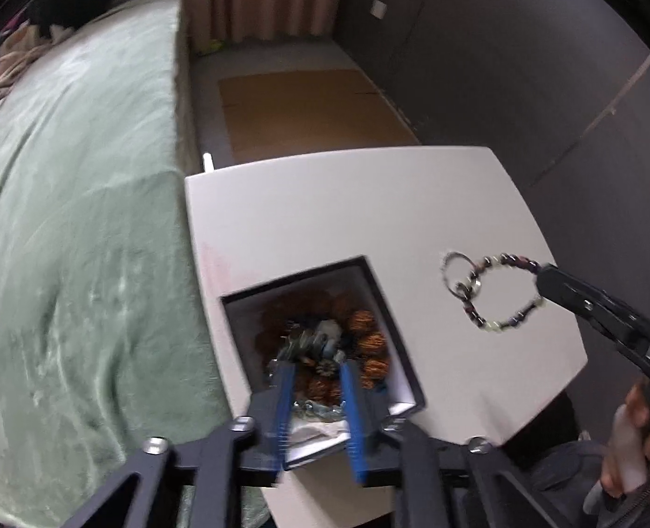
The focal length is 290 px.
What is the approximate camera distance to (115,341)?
0.193 meters

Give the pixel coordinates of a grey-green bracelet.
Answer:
(314, 340)

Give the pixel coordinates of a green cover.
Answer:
(58, 205)

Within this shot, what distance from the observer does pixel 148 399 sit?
18.2cm

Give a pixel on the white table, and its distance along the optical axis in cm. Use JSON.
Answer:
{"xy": [314, 205], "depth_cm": 28.2}

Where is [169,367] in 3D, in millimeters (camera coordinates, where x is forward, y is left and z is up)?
(197, 127, -81)

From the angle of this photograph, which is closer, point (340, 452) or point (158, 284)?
point (340, 452)

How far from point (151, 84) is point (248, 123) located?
2.018 ft

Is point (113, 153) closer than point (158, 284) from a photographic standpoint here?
No

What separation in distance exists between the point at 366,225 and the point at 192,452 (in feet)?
0.831

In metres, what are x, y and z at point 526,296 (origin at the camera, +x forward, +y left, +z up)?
(0.289, -0.250, -0.032)

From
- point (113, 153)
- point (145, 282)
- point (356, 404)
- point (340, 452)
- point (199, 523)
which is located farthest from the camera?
point (113, 153)

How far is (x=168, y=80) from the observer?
0.366 m

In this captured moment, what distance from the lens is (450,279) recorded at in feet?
0.909

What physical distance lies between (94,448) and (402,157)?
45.8cm

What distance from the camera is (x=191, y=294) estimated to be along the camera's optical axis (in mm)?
229

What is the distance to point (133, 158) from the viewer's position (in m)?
0.274

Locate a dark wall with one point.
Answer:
[524,65]

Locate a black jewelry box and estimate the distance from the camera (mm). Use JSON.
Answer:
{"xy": [377, 298], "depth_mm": 196}

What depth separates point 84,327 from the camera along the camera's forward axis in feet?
0.624

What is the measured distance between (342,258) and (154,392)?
20.4cm

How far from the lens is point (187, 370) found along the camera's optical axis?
0.200 meters
